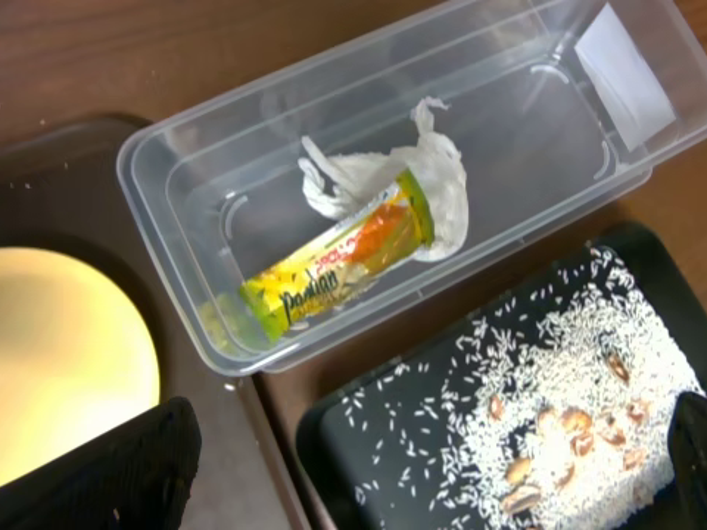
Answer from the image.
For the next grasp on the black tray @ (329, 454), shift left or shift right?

That's left.

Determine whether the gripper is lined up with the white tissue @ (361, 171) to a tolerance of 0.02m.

No.

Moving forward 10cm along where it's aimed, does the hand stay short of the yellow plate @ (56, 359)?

Yes.

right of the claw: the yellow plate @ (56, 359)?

No.

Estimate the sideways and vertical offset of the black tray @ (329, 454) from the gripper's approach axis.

The sideways and vertical offset from the gripper's axis to the black tray @ (329, 454) is 64mm to the left and 174mm down.

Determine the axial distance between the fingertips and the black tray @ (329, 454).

About 162mm.

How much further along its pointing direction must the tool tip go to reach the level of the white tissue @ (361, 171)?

That'd be 243mm.

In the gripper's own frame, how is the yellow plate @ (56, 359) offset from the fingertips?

Move the gripper 238mm to the left, 112mm down and 178mm forward.

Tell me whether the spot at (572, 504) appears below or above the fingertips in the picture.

In the picture, the spot at (572, 504) is below the fingertips.

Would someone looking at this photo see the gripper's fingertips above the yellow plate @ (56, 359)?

No.

